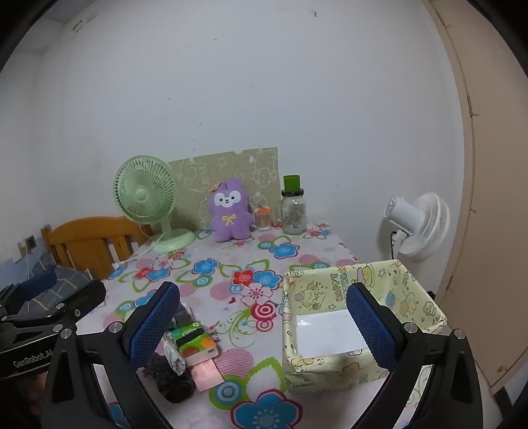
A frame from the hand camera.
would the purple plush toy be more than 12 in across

no

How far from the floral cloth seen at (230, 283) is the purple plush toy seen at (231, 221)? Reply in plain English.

Straight-line distance, the purple plush toy seen at (231, 221) to the floral cloth seen at (230, 283): 9.8 in.

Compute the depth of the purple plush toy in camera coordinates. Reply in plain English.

Measured from the camera, the purple plush toy is 25.4 in away.

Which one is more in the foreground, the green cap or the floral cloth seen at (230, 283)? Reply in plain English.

Weighing the green cap against the floral cloth seen at (230, 283) for camera distance, the nearer is the floral cloth.

